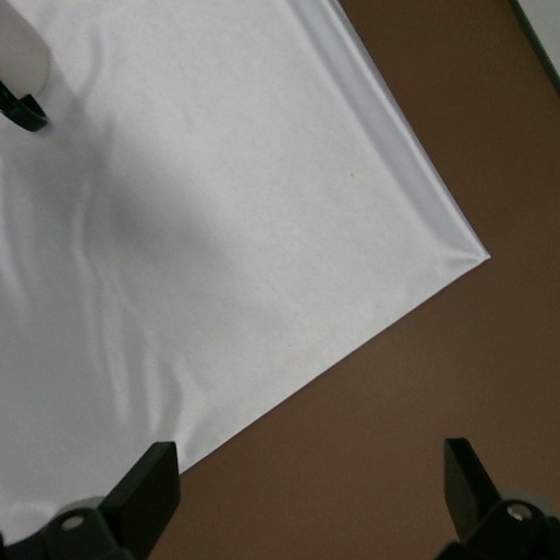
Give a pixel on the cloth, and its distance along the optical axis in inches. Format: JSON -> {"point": [456, 245], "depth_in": 18.7}
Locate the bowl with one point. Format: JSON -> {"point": null}
